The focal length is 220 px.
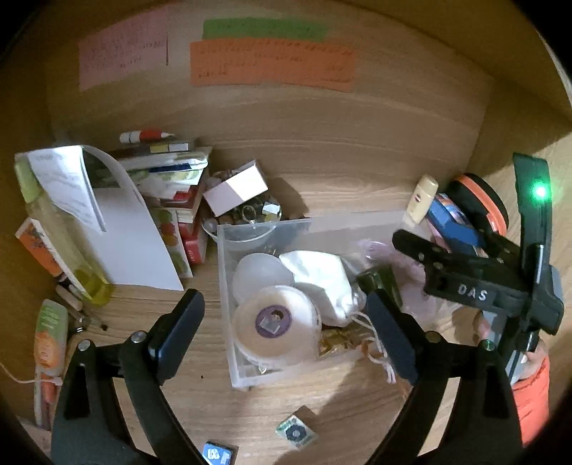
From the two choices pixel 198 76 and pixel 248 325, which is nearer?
pixel 248 325

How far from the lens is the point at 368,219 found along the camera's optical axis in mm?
279

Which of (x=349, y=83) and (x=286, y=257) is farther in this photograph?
(x=349, y=83)

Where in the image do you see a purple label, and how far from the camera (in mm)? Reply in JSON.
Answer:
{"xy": [273, 327], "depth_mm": 151}

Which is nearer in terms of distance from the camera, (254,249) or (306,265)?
(306,265)

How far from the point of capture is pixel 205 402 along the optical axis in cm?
15.8

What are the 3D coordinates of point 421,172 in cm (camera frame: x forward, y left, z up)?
(35.1, -25.9, 11.1)

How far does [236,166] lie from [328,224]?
0.152 m

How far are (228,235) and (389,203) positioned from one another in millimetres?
312

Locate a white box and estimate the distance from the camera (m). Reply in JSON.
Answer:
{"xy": [236, 188], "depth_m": 0.244}

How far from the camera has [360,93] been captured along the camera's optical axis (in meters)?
0.246

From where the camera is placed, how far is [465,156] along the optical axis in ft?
1.072

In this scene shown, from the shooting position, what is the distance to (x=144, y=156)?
0.201 metres

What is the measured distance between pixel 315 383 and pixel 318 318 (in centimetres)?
9.7

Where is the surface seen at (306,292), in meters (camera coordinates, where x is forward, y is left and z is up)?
(0.204, -0.020, -0.058)

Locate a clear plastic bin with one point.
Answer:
[228,250]

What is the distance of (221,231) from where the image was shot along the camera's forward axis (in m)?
0.225

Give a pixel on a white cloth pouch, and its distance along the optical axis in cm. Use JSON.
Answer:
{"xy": [318, 278], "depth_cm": 20.4}

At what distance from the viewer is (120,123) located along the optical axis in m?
0.211

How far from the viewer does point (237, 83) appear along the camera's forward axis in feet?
0.721

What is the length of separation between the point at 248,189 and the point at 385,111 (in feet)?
0.758
